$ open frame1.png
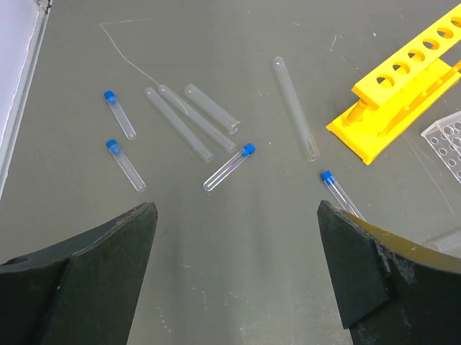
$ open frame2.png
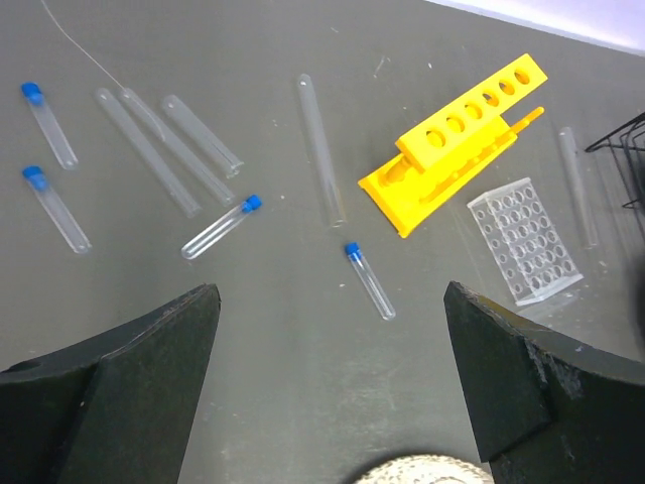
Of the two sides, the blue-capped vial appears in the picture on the left.
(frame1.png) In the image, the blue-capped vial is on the left.
